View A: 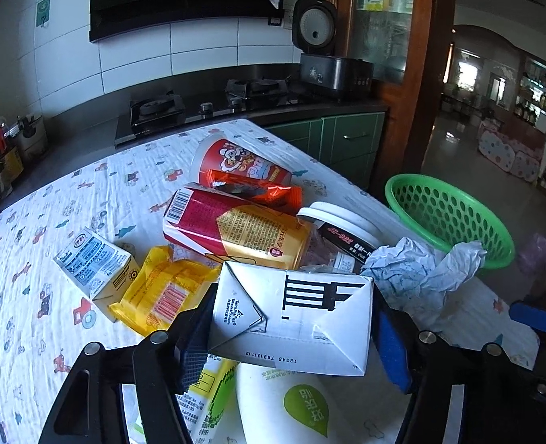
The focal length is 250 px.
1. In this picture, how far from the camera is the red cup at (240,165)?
Approximately 29.8cm.
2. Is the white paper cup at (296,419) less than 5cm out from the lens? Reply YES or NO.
NO.
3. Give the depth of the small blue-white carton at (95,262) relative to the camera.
Approximately 20.9cm.
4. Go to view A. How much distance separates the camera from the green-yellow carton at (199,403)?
Approximately 11.0cm.
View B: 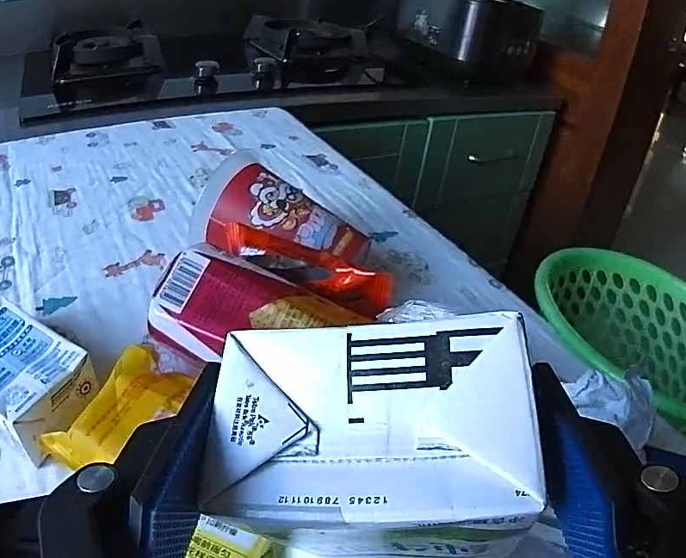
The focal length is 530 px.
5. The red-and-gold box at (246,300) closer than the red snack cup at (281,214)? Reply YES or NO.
YES.
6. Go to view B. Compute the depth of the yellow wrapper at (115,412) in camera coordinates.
Approximately 24.9cm.
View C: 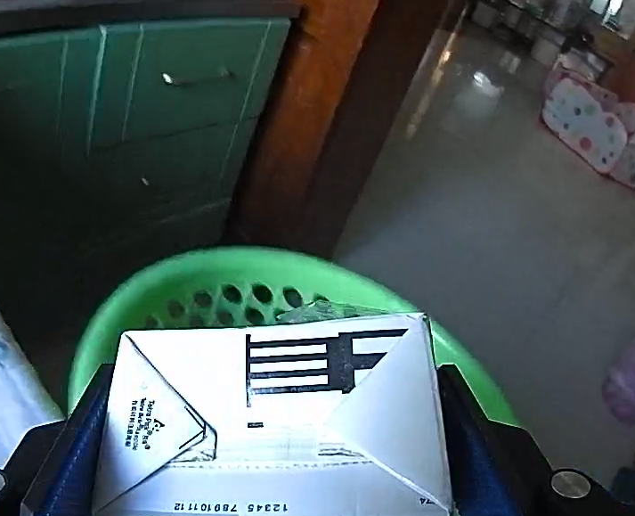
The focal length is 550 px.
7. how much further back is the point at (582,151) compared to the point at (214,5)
Approximately 261.8cm.
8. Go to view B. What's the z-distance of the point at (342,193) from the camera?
Approximately 54.3cm.
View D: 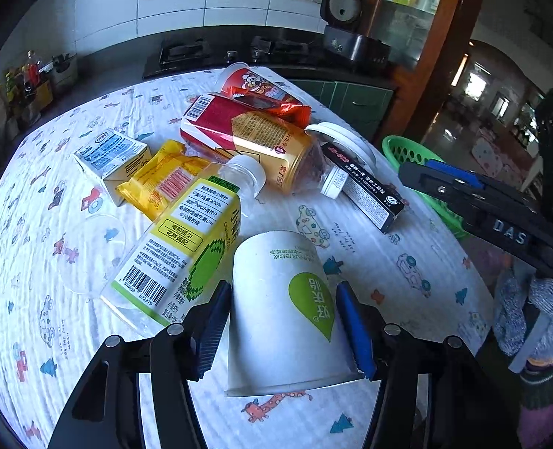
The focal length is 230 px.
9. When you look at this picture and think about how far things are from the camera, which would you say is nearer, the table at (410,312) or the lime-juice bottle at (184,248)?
The lime-juice bottle.
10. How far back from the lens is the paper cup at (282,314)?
Approximately 8.8cm.
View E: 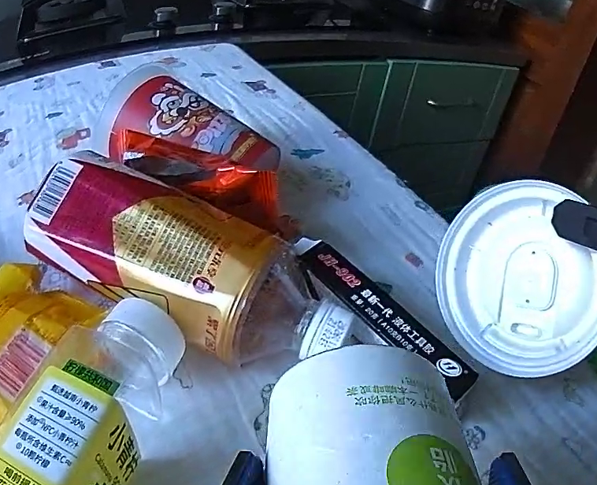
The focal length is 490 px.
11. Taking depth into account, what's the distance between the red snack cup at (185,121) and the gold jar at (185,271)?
Approximately 13.7cm.
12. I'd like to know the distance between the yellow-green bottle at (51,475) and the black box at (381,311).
Approximately 16.1cm.
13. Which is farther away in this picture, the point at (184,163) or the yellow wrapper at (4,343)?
The point at (184,163).
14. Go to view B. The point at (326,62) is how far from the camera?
Approximately 101.6cm.
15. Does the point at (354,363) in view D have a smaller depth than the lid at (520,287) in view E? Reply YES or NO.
YES.
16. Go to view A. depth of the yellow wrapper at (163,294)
Approximately 19.2cm.
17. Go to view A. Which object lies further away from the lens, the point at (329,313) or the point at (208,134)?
The point at (208,134).
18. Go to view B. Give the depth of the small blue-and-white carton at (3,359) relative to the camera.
Approximately 25.7cm.
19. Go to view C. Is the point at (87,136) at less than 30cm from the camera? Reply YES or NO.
NO.
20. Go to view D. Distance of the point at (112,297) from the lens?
Approximately 9.9cm.
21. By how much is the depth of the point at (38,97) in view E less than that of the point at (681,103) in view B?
435.7cm.
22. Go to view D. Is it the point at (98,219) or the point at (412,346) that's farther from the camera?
The point at (98,219).
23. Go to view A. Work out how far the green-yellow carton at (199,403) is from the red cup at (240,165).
Approximately 25.5cm.
